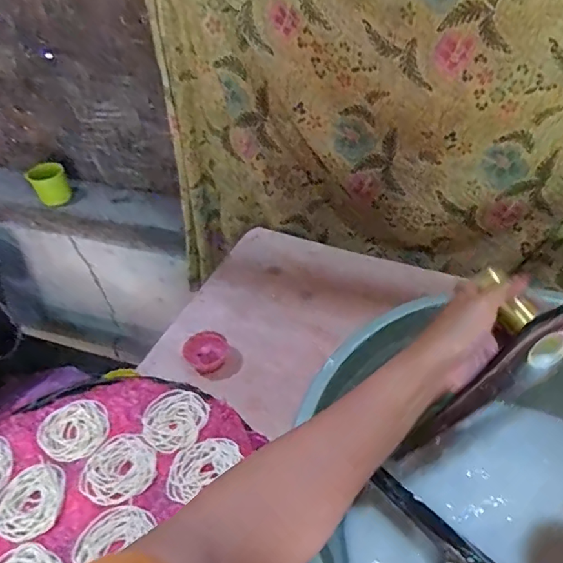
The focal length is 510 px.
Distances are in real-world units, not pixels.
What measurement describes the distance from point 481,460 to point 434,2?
55.4 centimetres

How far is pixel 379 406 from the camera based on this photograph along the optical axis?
1.257 feet

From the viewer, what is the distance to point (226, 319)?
0.774 meters

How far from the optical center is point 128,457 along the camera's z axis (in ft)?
1.820

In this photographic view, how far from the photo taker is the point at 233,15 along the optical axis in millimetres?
774

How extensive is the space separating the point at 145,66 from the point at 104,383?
2.260ft

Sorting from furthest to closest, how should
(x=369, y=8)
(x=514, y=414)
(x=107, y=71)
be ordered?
(x=107, y=71), (x=369, y=8), (x=514, y=414)

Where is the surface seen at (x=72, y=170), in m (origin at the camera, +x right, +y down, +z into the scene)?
(-0.486, -0.254, 1.318)

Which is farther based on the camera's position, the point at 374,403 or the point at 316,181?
the point at 316,181

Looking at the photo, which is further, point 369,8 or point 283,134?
point 283,134

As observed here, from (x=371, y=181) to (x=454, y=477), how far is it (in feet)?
1.626

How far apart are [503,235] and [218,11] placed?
1.755 feet

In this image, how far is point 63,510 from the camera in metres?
0.517

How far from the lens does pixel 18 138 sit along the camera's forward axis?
1.371 m

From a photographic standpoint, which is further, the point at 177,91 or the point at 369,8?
the point at 177,91

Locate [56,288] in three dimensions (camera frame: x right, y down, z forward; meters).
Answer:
(-0.588, 0.027, 1.442)

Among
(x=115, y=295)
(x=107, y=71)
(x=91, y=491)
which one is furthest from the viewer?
(x=115, y=295)

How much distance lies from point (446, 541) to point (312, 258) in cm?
51.1

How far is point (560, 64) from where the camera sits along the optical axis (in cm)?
62.2

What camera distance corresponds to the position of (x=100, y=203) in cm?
128.5

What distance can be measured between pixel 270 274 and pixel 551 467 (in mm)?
503

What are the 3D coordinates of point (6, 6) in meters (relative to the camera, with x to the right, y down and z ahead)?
(-0.534, -0.534, 1.152)

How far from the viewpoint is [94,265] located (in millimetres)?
1350
